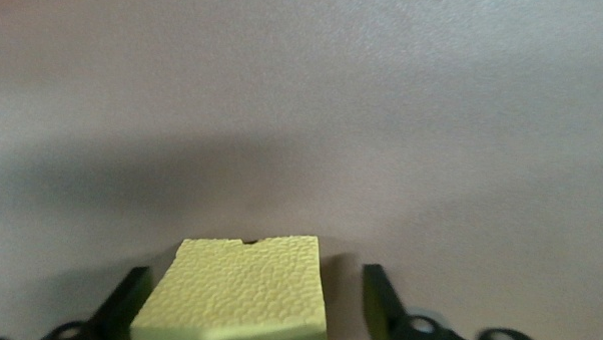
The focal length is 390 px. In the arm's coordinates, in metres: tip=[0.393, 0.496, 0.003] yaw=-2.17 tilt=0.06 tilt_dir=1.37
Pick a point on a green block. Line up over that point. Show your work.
Green block: at (234, 306)
Where the gripper would land: (259, 273)
Error right in the picture: about -0.001 m
Error up in the picture: about 0.014 m, ignoring height (the point only appears below the landing spot because of the viewpoint)
Picture right, in the arm's axes = (cos(yaw), sin(yaw)) = (cos(-2.17), sin(-2.17)) = (-0.564, -0.826)
Picture up, in the arm's axes = (-sin(yaw), cos(yaw)) = (0.826, -0.564)
Move = error right * picture right + error up * picture up = -0.001 * (-0.564, -0.826) + 0.014 * (0.826, -0.564) = (0.012, -0.007) m
New position = tip + move = (0.393, 0.496) + (0.012, -0.007) = (0.405, 0.489) m
Length of the move = sqrt(0.012^2 + (-0.007)^2) = 0.014 m
Lined up before the move (within 0.02 m)? 0.014 < 0.02, so yes
